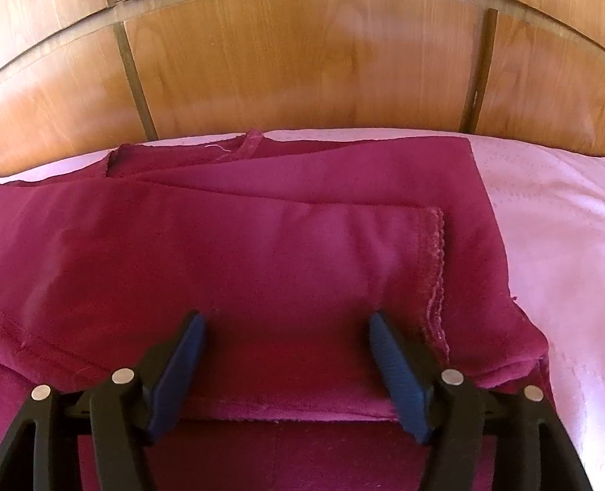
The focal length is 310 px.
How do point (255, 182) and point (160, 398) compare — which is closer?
point (160, 398)

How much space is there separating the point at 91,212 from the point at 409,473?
8.20 inches

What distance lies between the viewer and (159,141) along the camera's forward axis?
28.6cm

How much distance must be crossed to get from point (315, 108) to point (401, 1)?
0.146m

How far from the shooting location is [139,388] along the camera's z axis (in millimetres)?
68

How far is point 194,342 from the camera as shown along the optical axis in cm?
9.9

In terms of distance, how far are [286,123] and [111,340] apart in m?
0.269

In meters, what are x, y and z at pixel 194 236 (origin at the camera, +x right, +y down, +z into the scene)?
(-0.054, -0.005, 0.147)

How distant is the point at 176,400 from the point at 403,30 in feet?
1.055

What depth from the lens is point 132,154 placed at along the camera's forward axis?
0.227 meters

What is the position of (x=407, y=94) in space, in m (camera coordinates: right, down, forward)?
(0.111, -0.157, 0.278)

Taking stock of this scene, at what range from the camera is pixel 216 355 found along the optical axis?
0.366ft

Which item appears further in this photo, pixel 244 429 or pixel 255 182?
pixel 255 182

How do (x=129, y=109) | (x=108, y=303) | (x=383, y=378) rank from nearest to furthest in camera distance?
(x=383, y=378) < (x=108, y=303) < (x=129, y=109)

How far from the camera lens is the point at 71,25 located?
189 millimetres

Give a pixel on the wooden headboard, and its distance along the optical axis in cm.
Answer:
(295, 61), 25.6 cm

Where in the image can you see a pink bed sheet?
(582, 258)

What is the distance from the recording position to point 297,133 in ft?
0.904

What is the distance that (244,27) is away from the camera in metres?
0.227
